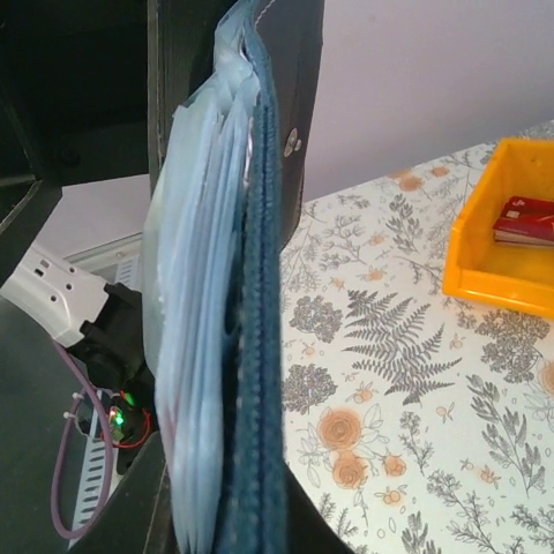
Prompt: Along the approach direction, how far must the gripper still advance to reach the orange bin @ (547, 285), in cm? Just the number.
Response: 32.3

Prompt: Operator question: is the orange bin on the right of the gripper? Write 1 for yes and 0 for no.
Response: 1

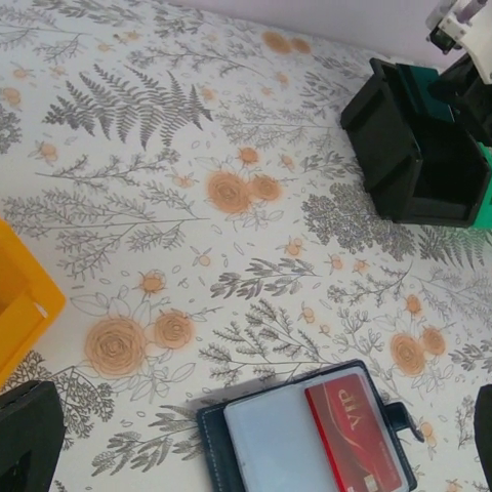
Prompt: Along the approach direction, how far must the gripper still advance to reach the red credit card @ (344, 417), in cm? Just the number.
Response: 17.5

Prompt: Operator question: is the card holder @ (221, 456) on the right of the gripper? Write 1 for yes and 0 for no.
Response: 0

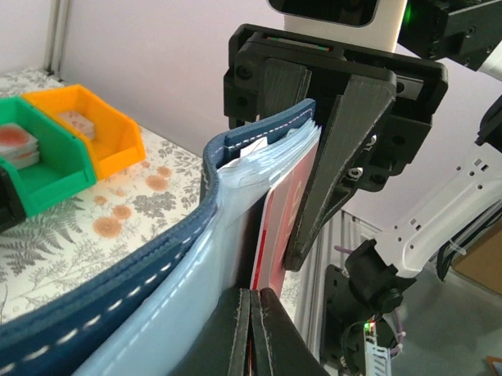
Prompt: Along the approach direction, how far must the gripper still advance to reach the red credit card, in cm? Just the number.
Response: 2.0

